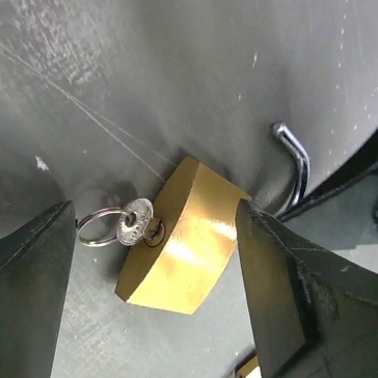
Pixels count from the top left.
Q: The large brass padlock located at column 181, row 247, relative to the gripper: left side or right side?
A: Right
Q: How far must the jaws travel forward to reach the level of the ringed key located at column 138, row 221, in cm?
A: 0.7 cm
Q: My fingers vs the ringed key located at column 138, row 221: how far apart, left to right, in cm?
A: Left 0.6 cm
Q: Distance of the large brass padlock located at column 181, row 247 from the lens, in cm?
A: 17.3 cm
